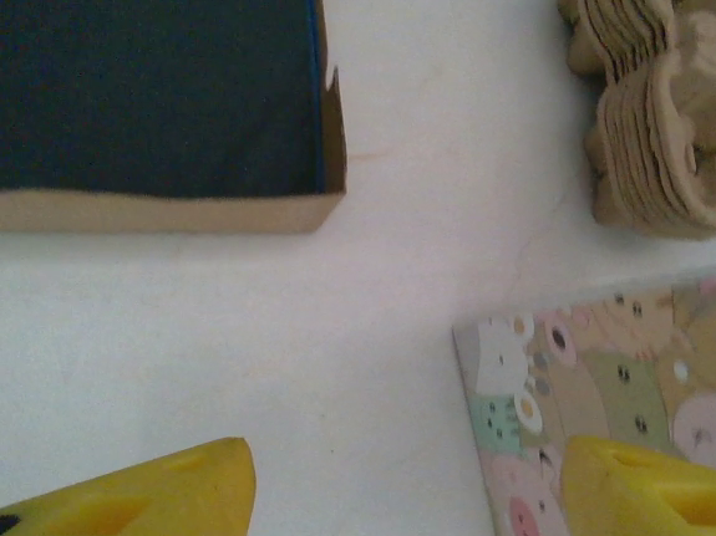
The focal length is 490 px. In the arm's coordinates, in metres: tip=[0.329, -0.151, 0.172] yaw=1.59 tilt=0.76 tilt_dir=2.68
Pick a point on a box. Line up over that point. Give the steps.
Box: at (81, 212)
Where the gripper would land: (277, 416)
Offset right in the picture: about -0.082 m
Offset up in the picture: about 0.081 m
Picture right, in the arm's axes = (cos(yaw), sin(yaw)) = (cos(1.59), sin(1.59)) = (-0.019, 1.000)
Picture up, in the arm's axes = (-sin(yaw), cos(yaw)) = (-1.000, -0.019)
Move = offset right * picture right + offset up * picture up = -0.082 * (-0.019, 1.000) + 0.081 * (-1.000, -0.019) = (-0.079, -0.084) m
Target = tip + move = (0.329, -0.151) + (-0.079, -0.084) = (0.250, -0.235) m
Distance to move = sqrt((-0.079)^2 + (-0.084)^2) = 0.115 m
Lined up before moving (within 0.02 m)? 0.115 >= 0.02, so no
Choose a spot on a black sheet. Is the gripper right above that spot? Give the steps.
Black sheet: at (172, 88)
Where the gripper would land: (277, 416)
Offset right in the picture: about -0.056 m
Offset up in the picture: about 0.150 m
Picture right, in the arm's axes = (cos(yaw), sin(yaw)) = (cos(1.59), sin(1.59)) = (-0.019, 1.000)
Picture up, in the arm's axes = (-sin(yaw), cos(yaw)) = (-1.000, -0.019)
Move = offset right * picture right + offset up * picture up = -0.056 * (-0.019, 1.000) + 0.150 * (-1.000, -0.019) = (-0.149, -0.059) m
Target = tip + move = (0.329, -0.151) + (-0.149, -0.059) = (0.180, -0.210) m
Distance to move = sqrt((-0.149)^2 + (-0.059)^2) = 0.160 m
Lined up (within 0.02 m)? 0.160 >= 0.02, so no
